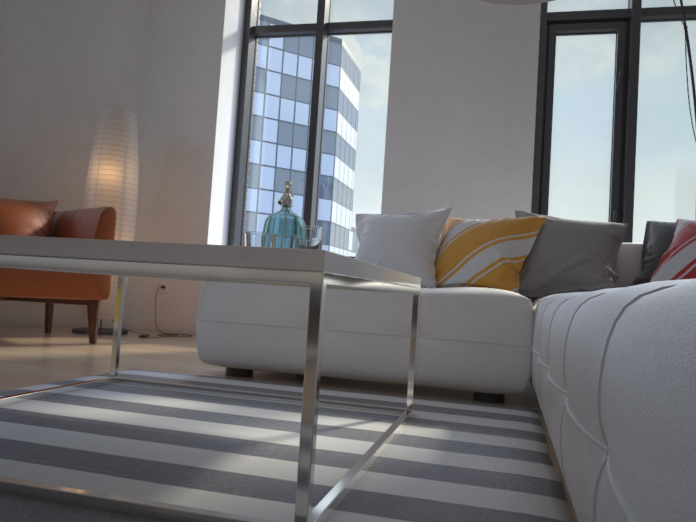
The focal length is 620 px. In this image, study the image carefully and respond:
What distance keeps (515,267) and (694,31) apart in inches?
108

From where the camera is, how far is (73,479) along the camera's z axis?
1136mm

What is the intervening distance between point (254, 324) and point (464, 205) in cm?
212

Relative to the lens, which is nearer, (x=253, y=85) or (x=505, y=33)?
(x=505, y=33)

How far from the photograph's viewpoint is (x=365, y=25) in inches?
191

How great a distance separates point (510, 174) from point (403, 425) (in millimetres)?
2709

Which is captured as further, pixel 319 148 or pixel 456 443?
pixel 319 148

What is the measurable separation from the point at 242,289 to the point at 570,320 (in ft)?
5.52

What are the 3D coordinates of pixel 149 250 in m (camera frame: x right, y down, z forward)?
(-0.32, -0.02, 1.01)

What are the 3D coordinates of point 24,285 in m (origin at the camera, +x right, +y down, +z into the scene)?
(-1.69, 0.13, 3.26)

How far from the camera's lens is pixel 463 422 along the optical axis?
6.22 ft

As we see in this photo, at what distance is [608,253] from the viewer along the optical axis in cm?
290

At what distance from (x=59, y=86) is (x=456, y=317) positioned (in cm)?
366

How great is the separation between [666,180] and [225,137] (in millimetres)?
3233

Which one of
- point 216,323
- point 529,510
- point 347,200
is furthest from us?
point 347,200

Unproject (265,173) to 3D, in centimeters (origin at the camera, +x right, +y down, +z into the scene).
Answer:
(-67, -71, 504)

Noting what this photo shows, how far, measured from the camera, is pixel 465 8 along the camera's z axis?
4252 mm

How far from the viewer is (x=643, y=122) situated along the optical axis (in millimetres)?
4359

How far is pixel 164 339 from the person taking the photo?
4117mm

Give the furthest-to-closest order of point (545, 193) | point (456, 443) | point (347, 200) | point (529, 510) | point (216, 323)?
point (347, 200), point (545, 193), point (216, 323), point (456, 443), point (529, 510)

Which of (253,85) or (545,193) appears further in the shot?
(253,85)

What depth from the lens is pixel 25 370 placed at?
8.04 feet

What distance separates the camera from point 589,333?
2.57ft
